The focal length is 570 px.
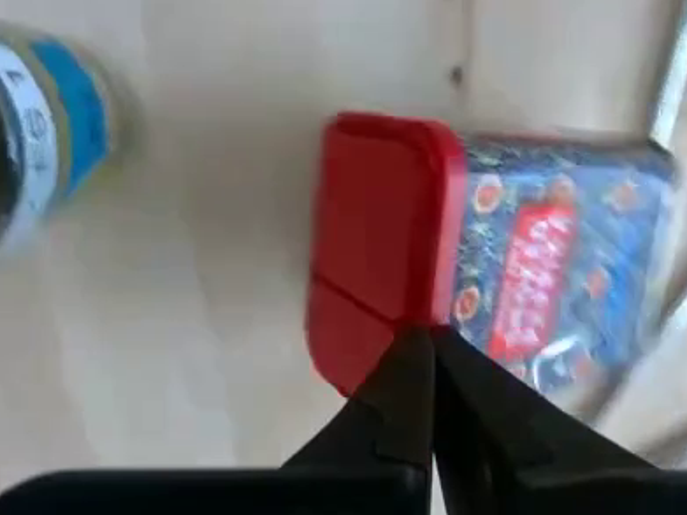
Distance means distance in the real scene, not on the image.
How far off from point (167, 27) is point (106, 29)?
0.016 m

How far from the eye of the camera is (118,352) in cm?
18.1

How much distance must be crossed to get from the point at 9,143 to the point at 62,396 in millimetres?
124

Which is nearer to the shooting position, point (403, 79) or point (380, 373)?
point (380, 373)

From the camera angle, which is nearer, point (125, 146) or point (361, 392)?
point (361, 392)

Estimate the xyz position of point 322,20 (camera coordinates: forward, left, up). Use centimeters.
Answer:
(16.1, 0.6, 6.7)

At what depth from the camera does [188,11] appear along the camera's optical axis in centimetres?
15.7

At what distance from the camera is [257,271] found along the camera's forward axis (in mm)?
179

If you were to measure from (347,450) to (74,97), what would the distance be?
91 mm

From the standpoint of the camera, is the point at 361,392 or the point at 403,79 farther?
the point at 403,79

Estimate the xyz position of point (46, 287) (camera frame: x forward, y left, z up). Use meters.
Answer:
(0.173, 0.088, -0.009)

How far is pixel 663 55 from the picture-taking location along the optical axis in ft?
0.576

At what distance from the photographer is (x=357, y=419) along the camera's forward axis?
68 millimetres

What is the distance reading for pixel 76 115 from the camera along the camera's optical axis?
0.111m

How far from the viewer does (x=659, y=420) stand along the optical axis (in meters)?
0.215

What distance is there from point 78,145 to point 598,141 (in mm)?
142

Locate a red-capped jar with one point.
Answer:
(496, 268)

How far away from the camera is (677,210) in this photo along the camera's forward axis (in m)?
0.191
